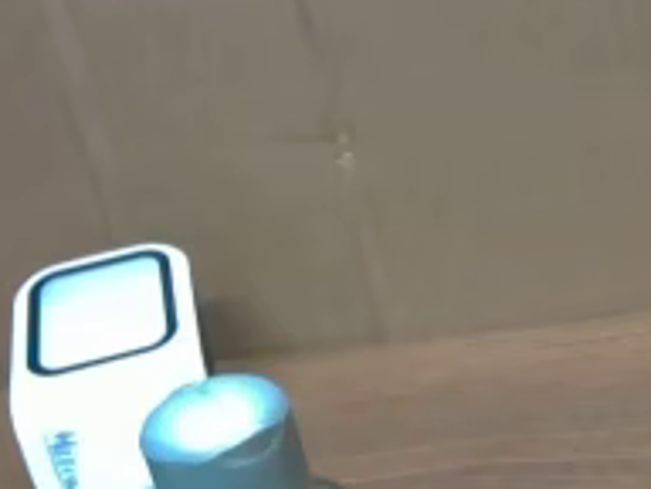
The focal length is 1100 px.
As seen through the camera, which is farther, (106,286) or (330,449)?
(106,286)

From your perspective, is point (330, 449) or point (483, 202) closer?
point (330, 449)

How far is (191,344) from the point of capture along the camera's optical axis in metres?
0.557

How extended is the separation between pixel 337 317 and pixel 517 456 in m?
0.202

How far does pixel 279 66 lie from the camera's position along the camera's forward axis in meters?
0.629

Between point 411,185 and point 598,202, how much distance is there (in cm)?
10.6

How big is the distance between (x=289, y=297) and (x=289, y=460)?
1.482 feet

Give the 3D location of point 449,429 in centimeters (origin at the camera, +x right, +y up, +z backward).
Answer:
(6.2, -9.1, -54.1)

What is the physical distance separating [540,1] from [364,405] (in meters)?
0.231

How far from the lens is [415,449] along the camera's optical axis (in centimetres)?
53.1

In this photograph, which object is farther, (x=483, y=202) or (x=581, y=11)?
(x=483, y=202)

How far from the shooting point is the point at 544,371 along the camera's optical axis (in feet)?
1.890

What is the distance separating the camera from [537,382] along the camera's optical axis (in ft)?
1.855

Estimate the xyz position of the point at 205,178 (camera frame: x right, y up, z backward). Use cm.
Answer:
(-6.5, 3.7, -66.7)

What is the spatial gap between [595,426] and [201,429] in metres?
0.323

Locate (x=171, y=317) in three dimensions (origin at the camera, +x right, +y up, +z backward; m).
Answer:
(-0.073, -0.037, -0.576)

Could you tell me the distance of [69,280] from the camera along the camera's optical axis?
614mm

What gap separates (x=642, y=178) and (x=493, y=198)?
3.34 inches

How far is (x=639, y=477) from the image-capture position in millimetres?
456

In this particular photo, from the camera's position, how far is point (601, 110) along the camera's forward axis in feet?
1.928

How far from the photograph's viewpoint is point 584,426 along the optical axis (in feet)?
1.673
